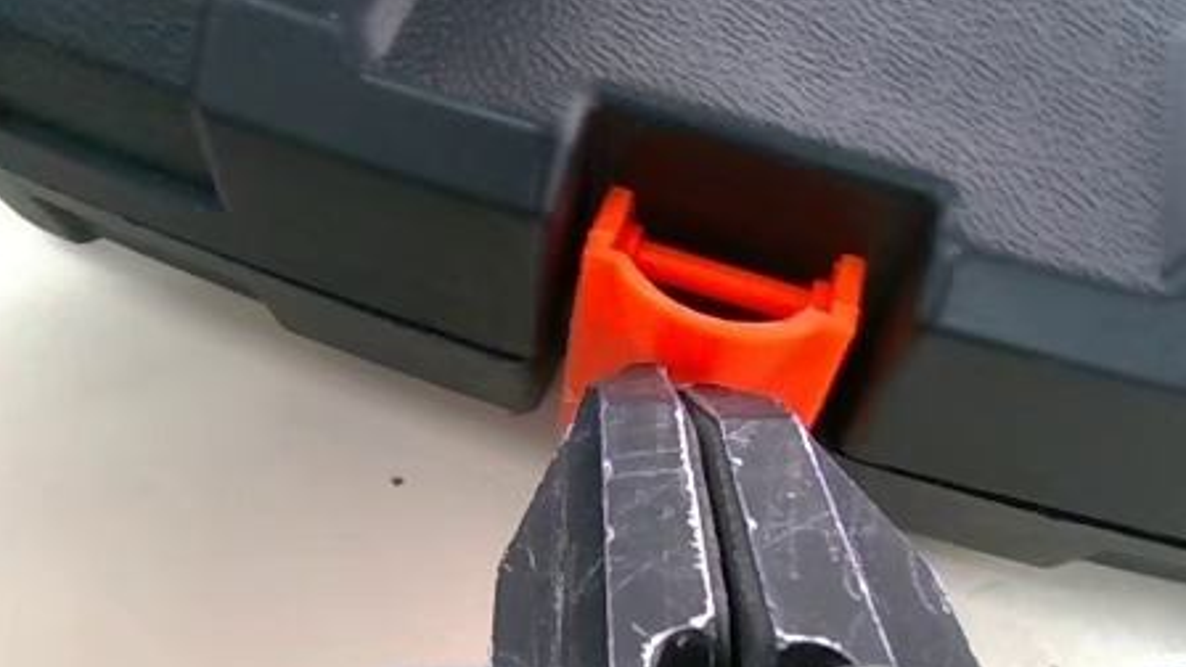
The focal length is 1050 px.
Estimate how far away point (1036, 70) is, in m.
0.102
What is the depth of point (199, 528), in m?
0.142
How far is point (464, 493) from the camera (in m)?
0.146
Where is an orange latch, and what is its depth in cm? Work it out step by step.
Pixel: (710, 316)
Opposite edges: (573, 300), (837, 377)
Span in pixels = sqrt((837 - 573)^2 + (377 - 300)^2) = 275 px
True span ≈ 2.6 cm
Depth = focal length * true span / span in pixels = 1050 * 2.6 / 275 = 9.9 cm
